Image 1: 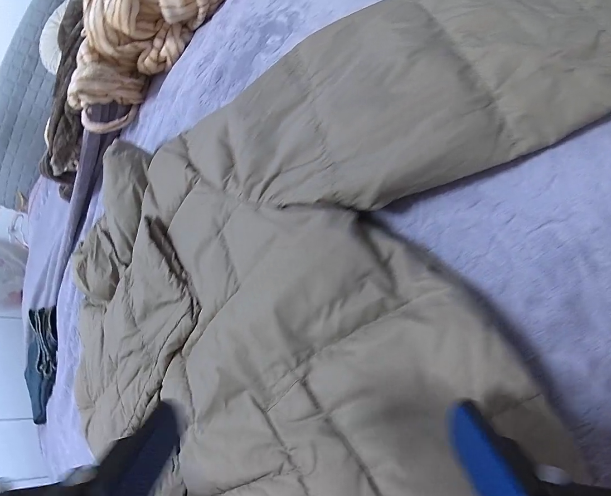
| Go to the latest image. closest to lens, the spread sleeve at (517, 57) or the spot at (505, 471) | The spot at (505, 471). |
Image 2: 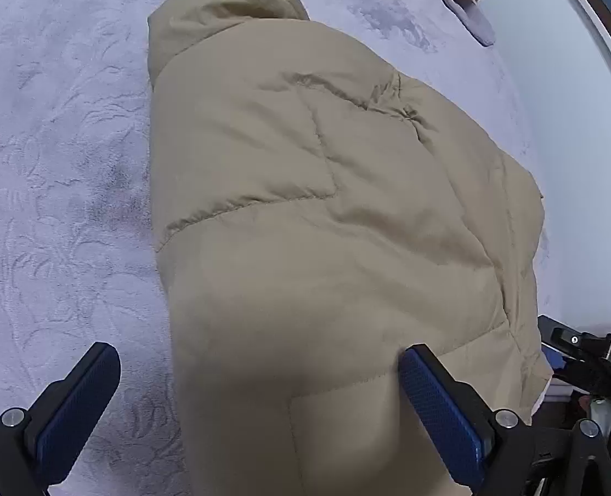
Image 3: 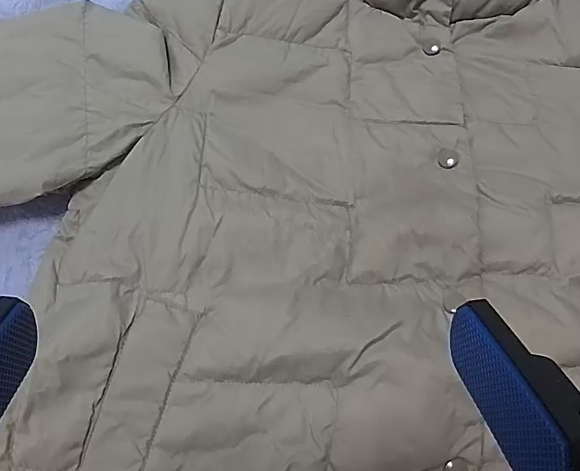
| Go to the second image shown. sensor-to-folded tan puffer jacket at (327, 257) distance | 12 centimeters. |
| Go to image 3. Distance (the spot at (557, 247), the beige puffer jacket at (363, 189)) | 15 centimeters. |
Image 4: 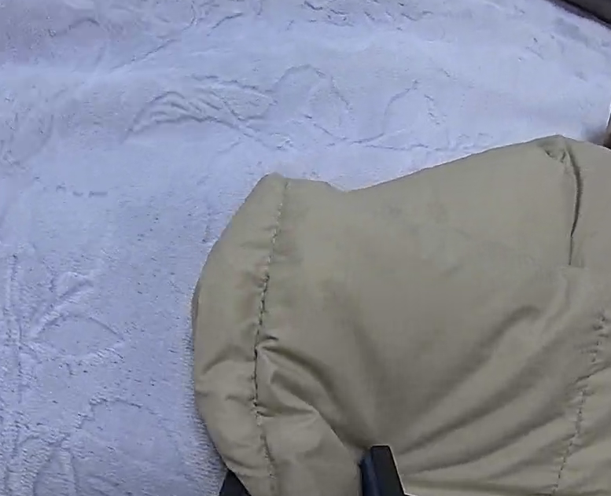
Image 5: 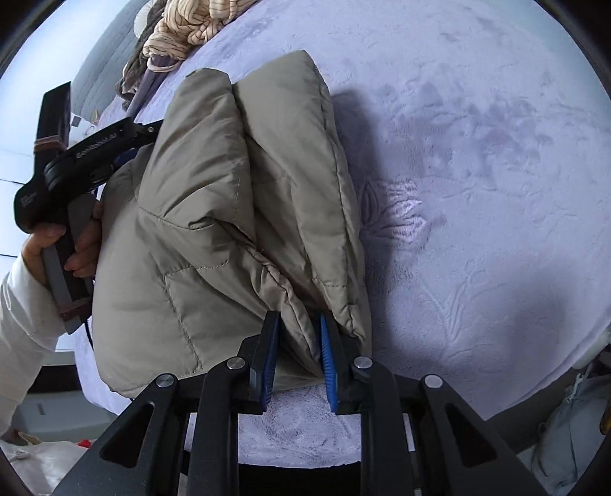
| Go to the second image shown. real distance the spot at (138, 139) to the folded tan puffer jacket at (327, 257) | 17 centimeters. |
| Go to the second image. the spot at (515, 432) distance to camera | 6 centimeters. |
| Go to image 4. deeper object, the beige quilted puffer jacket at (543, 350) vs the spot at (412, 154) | The spot at (412, 154). |
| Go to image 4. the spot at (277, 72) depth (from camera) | 20 centimeters. |
